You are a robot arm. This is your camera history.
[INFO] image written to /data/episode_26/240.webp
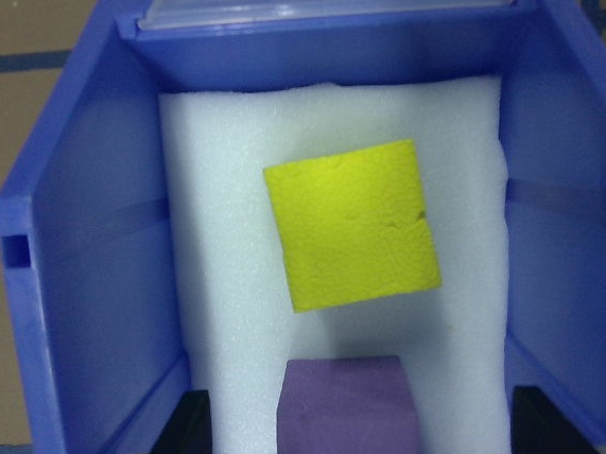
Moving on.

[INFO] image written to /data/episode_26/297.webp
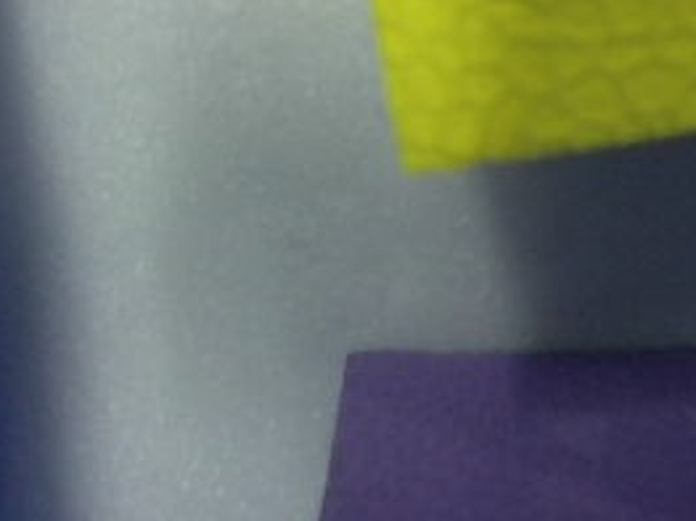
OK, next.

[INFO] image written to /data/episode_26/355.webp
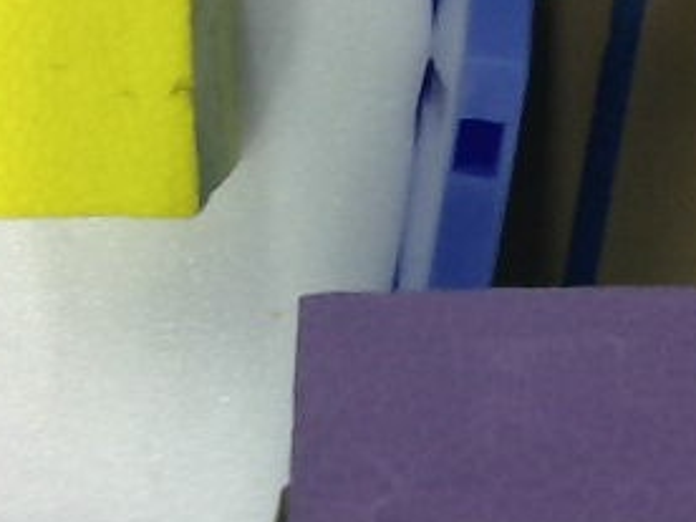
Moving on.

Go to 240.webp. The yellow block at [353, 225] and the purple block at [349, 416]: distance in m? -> 0.080 m.
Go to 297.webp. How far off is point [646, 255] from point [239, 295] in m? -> 0.056 m.
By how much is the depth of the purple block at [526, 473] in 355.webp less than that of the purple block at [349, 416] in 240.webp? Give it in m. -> 0.070 m.
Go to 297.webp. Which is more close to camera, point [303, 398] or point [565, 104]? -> Point [565, 104].
